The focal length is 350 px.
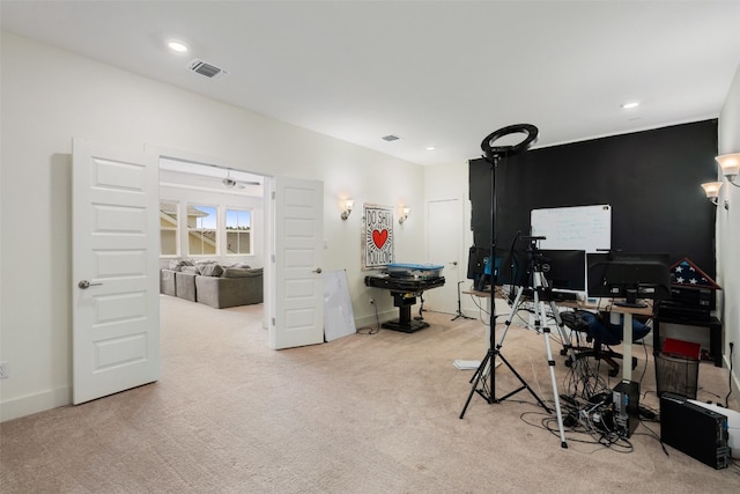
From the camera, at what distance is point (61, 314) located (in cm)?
276

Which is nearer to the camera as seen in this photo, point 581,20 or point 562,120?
point 581,20

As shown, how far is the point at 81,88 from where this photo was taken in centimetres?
282

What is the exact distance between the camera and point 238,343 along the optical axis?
4.50m

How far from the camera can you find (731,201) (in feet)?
10.7

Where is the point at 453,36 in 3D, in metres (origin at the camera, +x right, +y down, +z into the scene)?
(0.60, -1.52, 2.52)

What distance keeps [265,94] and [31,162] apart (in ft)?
6.41

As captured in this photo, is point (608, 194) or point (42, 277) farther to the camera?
point (608, 194)

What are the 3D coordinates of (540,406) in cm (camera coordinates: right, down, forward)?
(134, 125, 275)

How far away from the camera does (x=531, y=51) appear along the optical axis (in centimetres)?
270

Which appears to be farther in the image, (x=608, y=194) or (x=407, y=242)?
(x=407, y=242)

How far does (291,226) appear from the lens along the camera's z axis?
4309 mm

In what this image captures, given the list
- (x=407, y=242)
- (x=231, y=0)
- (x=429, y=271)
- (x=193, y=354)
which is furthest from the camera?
(x=407, y=242)

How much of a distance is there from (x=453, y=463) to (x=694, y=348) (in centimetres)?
310

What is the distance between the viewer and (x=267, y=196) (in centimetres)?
465

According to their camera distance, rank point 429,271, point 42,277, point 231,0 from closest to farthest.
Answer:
1. point 231,0
2. point 42,277
3. point 429,271

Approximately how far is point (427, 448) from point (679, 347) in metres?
3.08

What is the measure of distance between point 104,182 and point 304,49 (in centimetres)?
194

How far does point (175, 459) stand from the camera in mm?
2086

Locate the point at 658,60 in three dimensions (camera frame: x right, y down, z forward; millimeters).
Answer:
(2337, -1508, 2836)

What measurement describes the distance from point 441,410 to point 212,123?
3.50 m

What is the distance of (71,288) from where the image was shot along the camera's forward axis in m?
2.80

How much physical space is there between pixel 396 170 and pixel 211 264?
4.20 meters
